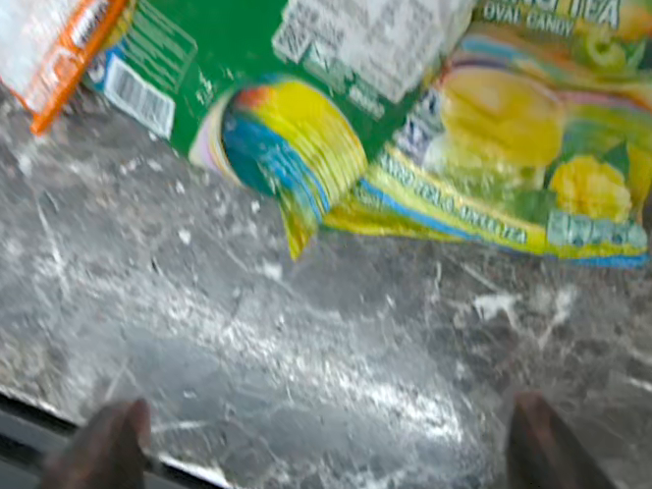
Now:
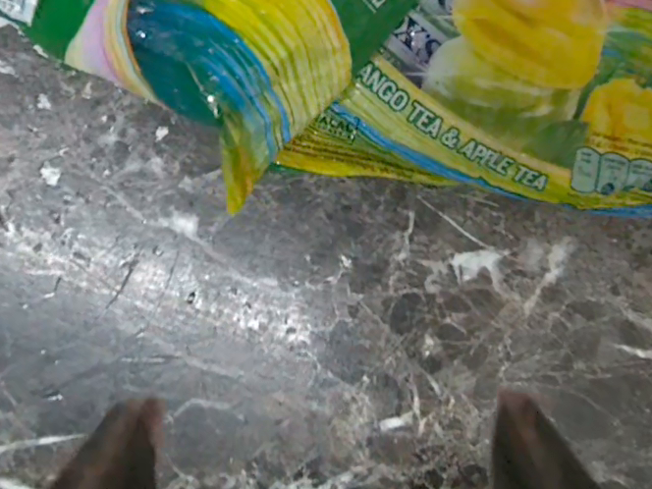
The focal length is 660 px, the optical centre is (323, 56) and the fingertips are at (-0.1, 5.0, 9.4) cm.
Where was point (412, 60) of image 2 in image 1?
[414, 149]
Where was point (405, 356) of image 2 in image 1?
[441, 378]
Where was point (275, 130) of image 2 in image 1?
[316, 201]
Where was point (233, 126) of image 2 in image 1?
[287, 199]
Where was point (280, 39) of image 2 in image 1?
[311, 142]
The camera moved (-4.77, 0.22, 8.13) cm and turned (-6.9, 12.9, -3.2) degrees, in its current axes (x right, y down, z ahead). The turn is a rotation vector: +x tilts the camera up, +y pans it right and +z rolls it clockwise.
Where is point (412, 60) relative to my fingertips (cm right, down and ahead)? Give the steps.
Match in image 1: (414, 149)
Lens distortion: small
Corrected for the turn = (414, 149) rotated by (6.9, -12.9, 3.2) degrees = (261, 69)
Parallax in x = 261 - 412 = -151 px
Pixels from centre = 261 - 323 = -62 px
Depth = (focal length * move right - pixels from centre * move ahead) / parallax = (660 * (-4.77) - (-62) * 8.13) / (-151) = (-3148.2 - (-504.06)) / (-151) = -2644.14 / (-151) = 17.5 cm
Right of the camera = (x - centre x) * depth / focal length = (412 - 323) * 17.5 / 660 = 2.4 cm
Down from the camera = (y - centre y) * depth / focal length = (60 - 56) * 17.5 / 660 = 0.1 cm
Offset = (right, down, depth) - fingertips = (2.4, 0.1, 17.5) - (-0.1, 5.0, 9.4) = (2.5, -4.9, 8.1) cm
Is that point where the fingertips would close? no
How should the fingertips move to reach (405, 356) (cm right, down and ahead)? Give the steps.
Match in image 1: (441, 378)
Lens distortion: small
Corrected for the turn = (441, 378) rotated by (6.9, -12.9, 3.2) degrees = (274, 283)
Parallax in x = 274 - 405 = -131 px
Pixels from centre = 274 - 323 = -49 px
Depth = (focal length * move right - pixels from centre * move ahead) / parallax = (660 * (-4.77) - (-49) * 8.13) / (-131) = (-3148.2 - (-398.37)) / (-131) = -2749.83 / (-131) = 21.0 cm
Right of the camera: about 2.6 cm
Down from the camera: about 8.9 cm
Offset = (right, down, depth) - fingertips = (2.6, 8.9, 21.0) - (-0.1, 5.0, 9.4) = (2.7, 3.9, 11.6) cm
Is that point where the fingertips would close? no
